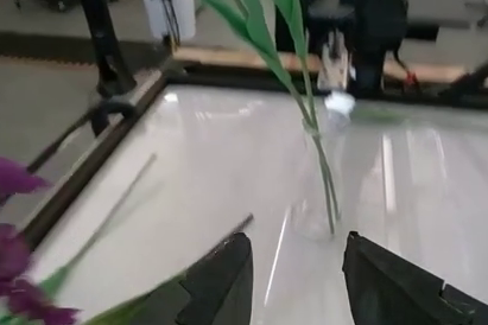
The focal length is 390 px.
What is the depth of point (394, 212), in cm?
47.3
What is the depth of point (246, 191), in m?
0.503
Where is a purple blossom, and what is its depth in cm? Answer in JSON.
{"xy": [29, 304], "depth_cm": 14.6}
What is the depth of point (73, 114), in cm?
227.4
